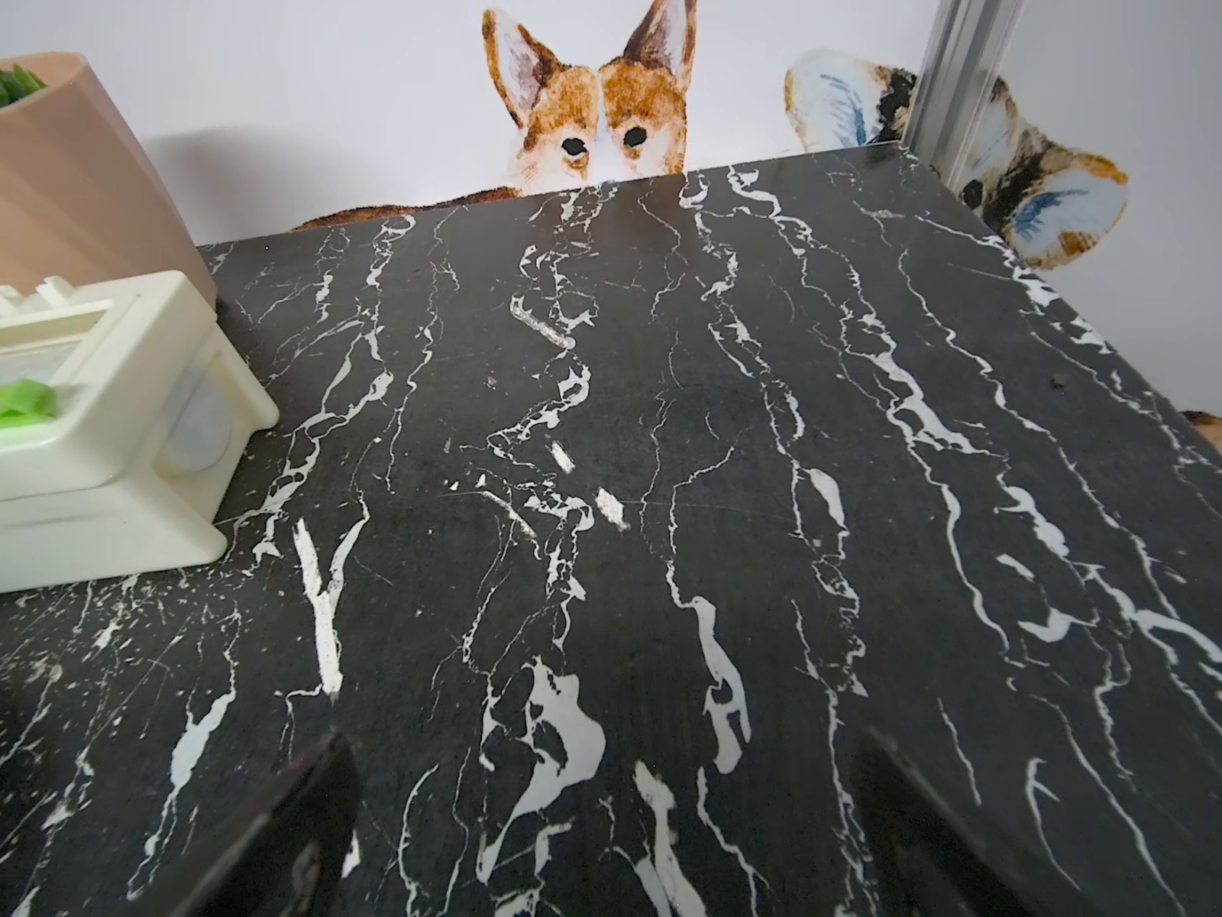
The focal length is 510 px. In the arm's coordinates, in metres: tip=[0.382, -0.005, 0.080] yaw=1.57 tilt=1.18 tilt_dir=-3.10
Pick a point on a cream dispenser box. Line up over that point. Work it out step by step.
Cream dispenser box: at (56, 468)
Where the gripper would land: (635, 822)
Offset right in the image ≈ -0.178 m
Offset up in the image ≈ 0.081 m
Image right, in the arm's axes = (cos(yaw), sin(yaw)) = (cos(1.57), sin(1.57)) = (0.001, 1.000)
Image up, in the arm's axes = (-sin(yaw), cos(yaw)) = (-1.000, 0.001)
Move = offset right × image right + offset up × image up = -0.178 × (0.001, 1.000) + 0.081 × (-1.000, 0.001) = (-0.081, -0.178) m
Target = tip + move = (0.382, -0.005) + (-0.081, -0.178) = (0.301, -0.183) m
Length of the move = √((-0.081)² + (-0.178)²) = 0.196 m
Lined up before the move (within 0.02 m)? 0.196 ≥ 0.02, so no
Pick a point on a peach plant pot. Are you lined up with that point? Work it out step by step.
Peach plant pot: at (32, 182)
Where the gripper would land: (635, 822)
Offset right in the image ≈ -0.254 m
Offset up in the image ≈ 0.211 m
Image right, in the arm's axes = (cos(yaw), sin(yaw)) = (cos(1.57), sin(1.57)) = (0.001, 1.000)
Image up, in the arm's axes = (-sin(yaw), cos(yaw)) = (-1.000, 0.001)
Move = offset right × image right + offset up × image up = -0.254 × (0.001, 1.000) + 0.211 × (-1.000, 0.001) = (-0.211, -0.254) m
Target = tip + move = (0.382, -0.005) + (-0.211, -0.254) = (0.171, -0.259) m
Length of the move = √((-0.211)² + (-0.254)²) = 0.330 m
Lined up (within 0.02 m)? 0.330 ≥ 0.02, so no
